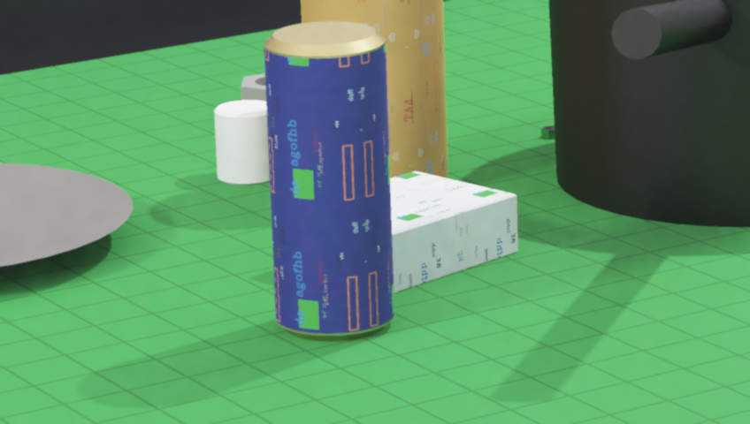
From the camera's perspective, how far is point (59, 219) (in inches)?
65.01

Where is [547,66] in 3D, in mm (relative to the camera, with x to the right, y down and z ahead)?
(100, -84, 1952)

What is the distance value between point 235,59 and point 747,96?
47.0cm

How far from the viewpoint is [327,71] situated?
4.721 feet

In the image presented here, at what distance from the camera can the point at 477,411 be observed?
4.539ft

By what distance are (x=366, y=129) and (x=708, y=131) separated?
0.755 feet

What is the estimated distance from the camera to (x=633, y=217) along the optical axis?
5.404 feet

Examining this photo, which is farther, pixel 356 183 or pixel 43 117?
pixel 43 117

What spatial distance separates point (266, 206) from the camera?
1688 mm

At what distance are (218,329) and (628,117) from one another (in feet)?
0.838

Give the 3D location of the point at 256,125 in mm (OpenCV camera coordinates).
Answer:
(-61, -44, 1718)

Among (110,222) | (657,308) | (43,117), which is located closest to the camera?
(657,308)

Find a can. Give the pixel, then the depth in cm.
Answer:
(330, 180), 145.2 cm

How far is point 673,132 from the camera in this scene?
1.621 m

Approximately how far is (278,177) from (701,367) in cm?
20.2

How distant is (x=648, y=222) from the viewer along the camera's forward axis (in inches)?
64.53

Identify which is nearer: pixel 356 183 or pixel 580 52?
pixel 356 183

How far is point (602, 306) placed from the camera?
1.513 m
